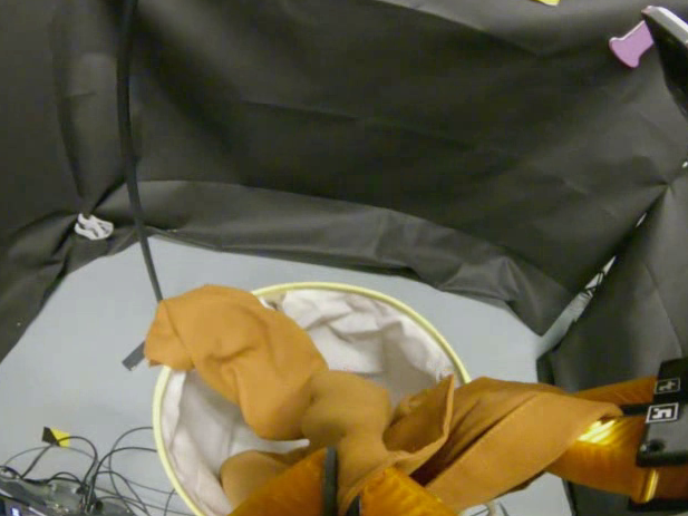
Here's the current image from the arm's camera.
Estimate the depth separation of the surface at [447, 103] relative to the surface at [383, 512]. Measure in cm. -> roughly 63.3 centimetres
What's the distance from my viewpoint to the surface at [367, 279] (cm)? -> roughly 109.6 centimetres
What distance separates the surface at [474, 289] from the surface at [581, 506] (cm)? -> roughly 87.4 centimetres
